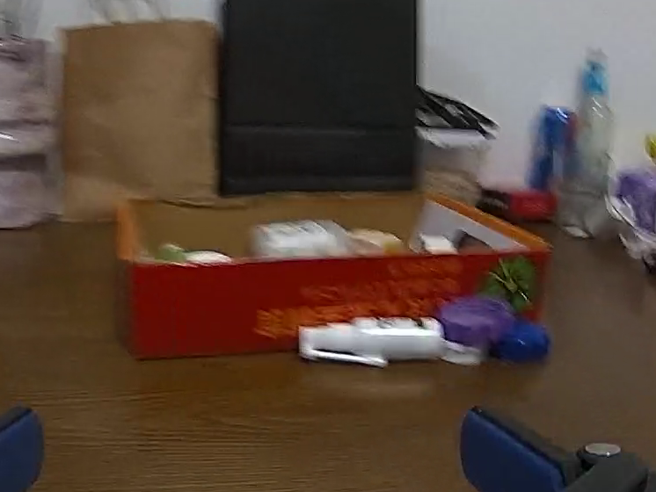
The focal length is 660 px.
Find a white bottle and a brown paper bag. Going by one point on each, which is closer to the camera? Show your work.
White bottle: pixel (367, 340), depth: about 43.7 cm
Brown paper bag: pixel (136, 83), depth: about 81.9 cm
Comparison: 43.7 < 81.9
Closer to the camera: white bottle
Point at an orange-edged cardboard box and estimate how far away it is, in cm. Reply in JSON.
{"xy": [244, 304], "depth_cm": 44.2}
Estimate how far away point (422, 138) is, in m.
0.835
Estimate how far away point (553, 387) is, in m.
0.401
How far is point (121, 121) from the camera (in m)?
0.825
